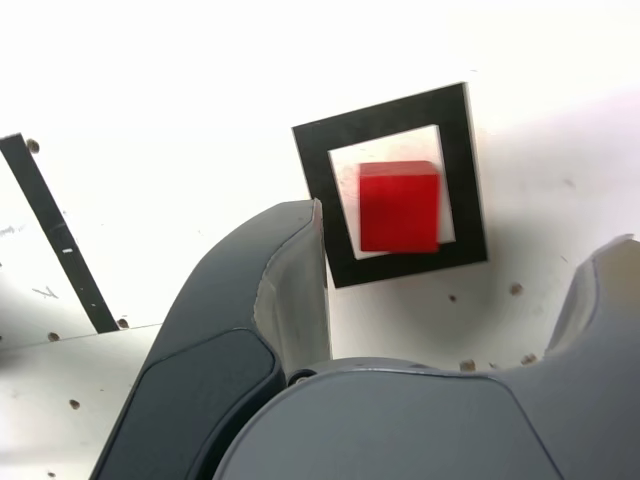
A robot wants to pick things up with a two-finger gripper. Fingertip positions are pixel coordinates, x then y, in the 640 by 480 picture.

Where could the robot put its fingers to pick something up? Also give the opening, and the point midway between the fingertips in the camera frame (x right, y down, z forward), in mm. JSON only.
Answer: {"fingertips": [[341, 200], [451, 200]], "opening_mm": 62, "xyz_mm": [45, -23, 224]}

